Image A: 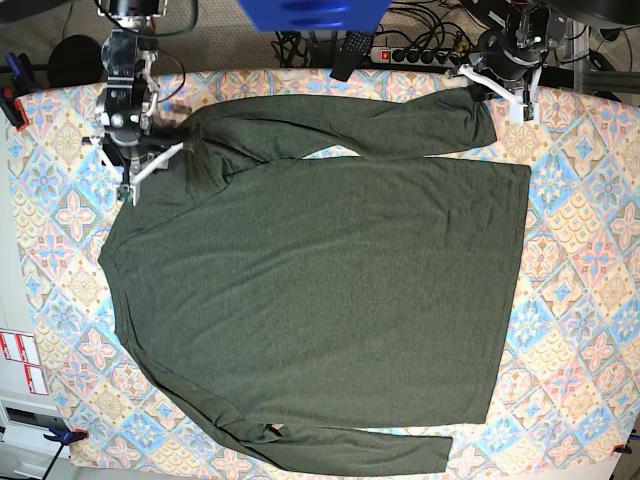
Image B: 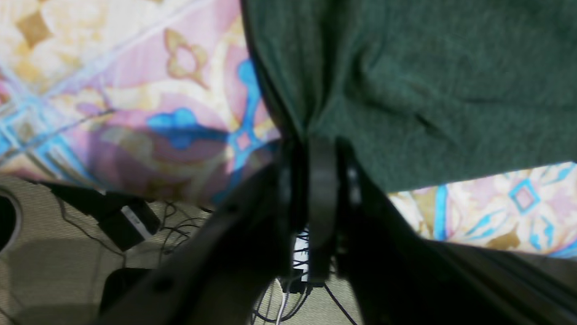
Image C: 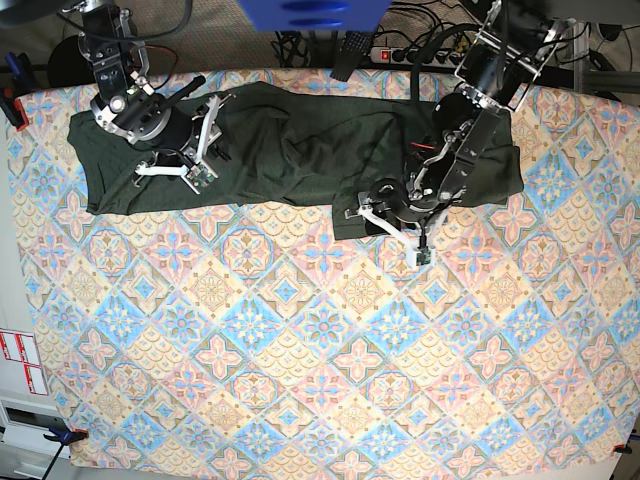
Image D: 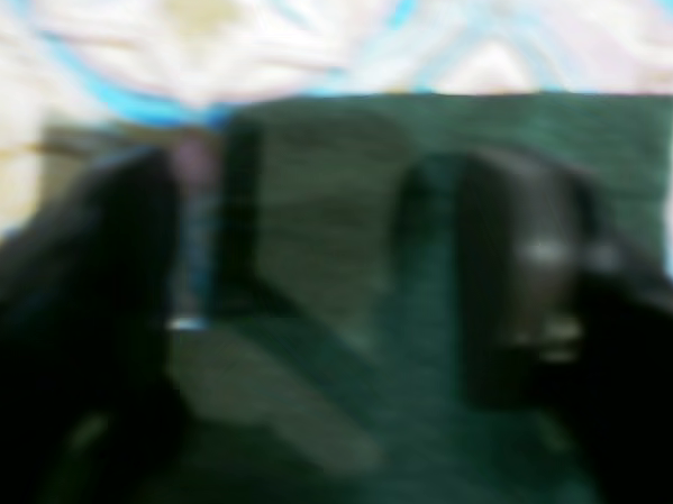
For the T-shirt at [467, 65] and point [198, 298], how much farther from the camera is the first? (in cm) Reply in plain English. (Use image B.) Just about 5.2 centimeters.
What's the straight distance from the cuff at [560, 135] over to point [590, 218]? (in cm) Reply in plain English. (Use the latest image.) I'd say 5.4 centimeters.
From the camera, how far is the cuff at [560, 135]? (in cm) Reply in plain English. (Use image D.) That's 13.0 centimeters.
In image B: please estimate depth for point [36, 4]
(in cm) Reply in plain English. I'd estimate 10.1 centimeters.
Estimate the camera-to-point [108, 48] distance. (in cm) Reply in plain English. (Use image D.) Approximately 10.7 centimeters.
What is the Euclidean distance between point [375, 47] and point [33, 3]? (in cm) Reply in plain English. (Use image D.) roughly 6.2 centimeters
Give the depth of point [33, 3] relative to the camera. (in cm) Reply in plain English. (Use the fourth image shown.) Point [33, 3] sits about 10.3 centimeters away.
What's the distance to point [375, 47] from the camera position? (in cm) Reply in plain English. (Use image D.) About 11.7 centimeters from the camera.
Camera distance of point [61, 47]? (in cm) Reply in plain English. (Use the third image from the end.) The depth is 10.4 centimeters.
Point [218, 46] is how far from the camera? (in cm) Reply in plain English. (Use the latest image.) About 11.1 centimeters from the camera.
